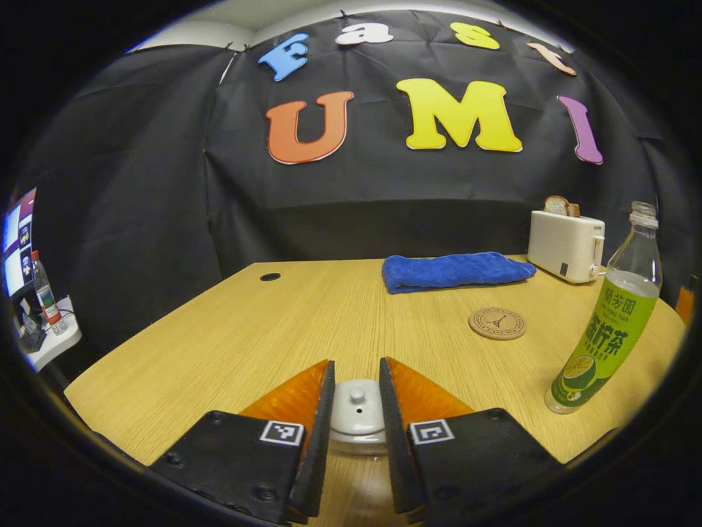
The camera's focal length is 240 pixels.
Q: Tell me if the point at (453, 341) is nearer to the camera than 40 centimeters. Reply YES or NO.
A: YES
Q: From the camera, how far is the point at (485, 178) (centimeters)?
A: 51.1 centimeters
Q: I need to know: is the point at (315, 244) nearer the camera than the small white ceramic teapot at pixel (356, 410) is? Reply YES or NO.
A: NO
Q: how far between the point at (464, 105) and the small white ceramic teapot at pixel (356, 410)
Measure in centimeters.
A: 76.6 centimeters
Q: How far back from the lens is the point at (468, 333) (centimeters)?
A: 27.2 centimeters
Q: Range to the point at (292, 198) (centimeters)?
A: 68.3 centimeters
